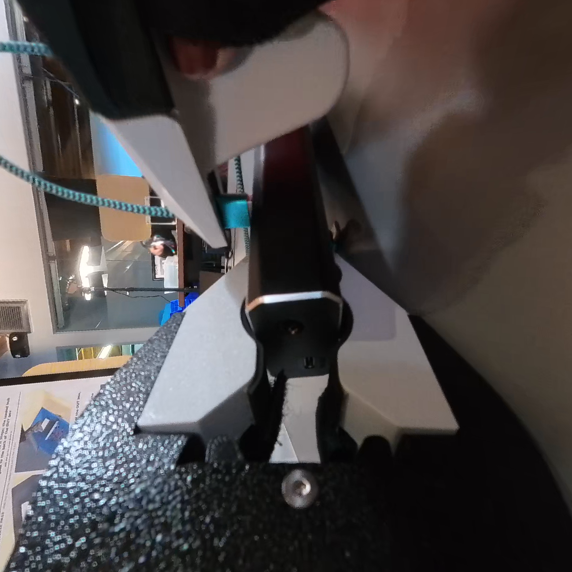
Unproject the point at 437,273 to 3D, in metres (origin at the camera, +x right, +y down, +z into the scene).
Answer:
(0.048, -0.004, 0.090)

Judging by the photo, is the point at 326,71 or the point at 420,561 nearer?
the point at 420,561

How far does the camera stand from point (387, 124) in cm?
11.4

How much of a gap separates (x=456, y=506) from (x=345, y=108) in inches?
6.28

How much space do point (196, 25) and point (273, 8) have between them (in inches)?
0.61

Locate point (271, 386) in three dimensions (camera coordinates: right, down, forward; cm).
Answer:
(-0.4, 3.3, 9.8)

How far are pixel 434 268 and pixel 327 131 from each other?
0.114 meters

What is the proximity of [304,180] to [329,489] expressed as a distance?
0.095 metres

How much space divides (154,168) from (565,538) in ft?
0.362

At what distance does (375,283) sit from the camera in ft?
0.404

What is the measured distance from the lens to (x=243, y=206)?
114 millimetres

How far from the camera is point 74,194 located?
131mm

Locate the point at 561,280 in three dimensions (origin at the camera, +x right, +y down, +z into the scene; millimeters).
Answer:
(57, -1, 59)

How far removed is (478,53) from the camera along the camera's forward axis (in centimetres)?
7.6

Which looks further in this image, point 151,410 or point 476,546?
point 151,410

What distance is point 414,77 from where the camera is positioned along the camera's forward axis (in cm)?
9.9

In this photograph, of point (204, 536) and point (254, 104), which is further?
point (254, 104)

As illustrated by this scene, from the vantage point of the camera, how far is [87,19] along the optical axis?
0.049m

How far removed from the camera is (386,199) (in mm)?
115

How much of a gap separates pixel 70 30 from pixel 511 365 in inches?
4.29

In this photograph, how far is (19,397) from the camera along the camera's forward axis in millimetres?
537
